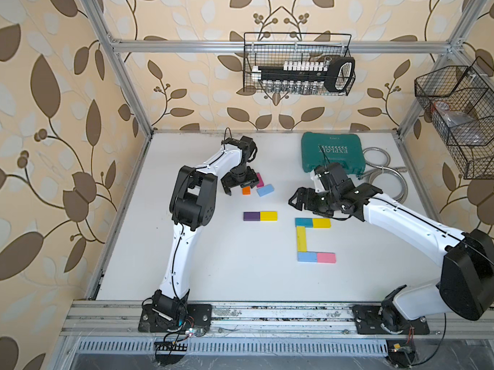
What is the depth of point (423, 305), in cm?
55.5
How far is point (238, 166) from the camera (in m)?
0.791
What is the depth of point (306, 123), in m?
1.232
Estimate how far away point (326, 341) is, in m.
0.713
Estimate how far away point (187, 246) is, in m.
0.630
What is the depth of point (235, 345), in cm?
71.1
